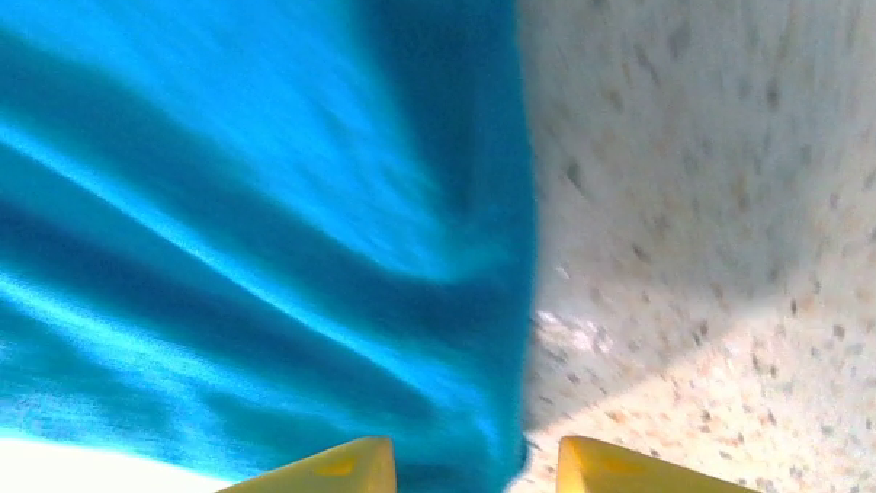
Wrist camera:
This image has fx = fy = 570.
Q: Hey, is the hand aimed at the blue cloth near (266, 169) to within about 1.7 in? True or false?
A: False
